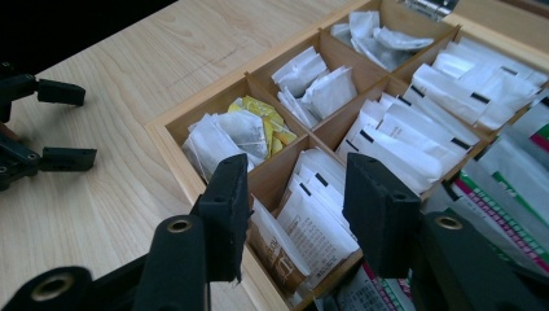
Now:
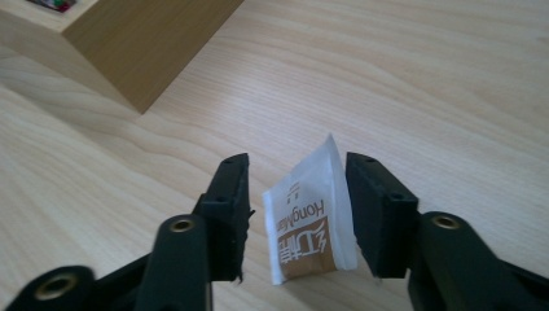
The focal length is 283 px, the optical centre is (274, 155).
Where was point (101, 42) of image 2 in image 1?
out of view
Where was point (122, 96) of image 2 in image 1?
out of view
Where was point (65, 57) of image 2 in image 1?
out of view
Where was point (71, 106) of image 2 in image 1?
out of view
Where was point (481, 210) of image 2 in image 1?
out of view
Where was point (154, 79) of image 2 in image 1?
out of view
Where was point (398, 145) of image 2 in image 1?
out of view
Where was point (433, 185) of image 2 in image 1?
out of view
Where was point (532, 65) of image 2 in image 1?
out of view
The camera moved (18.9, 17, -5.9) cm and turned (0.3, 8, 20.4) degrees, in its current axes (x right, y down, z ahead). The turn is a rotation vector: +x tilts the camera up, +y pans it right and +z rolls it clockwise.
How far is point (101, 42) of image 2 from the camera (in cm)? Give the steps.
Match in image 1: out of view, so can't triangulate
Depth ≈ 16.7 cm
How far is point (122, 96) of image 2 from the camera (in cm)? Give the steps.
Match in image 1: out of view, so can't triangulate
Depth ≈ 19.5 cm
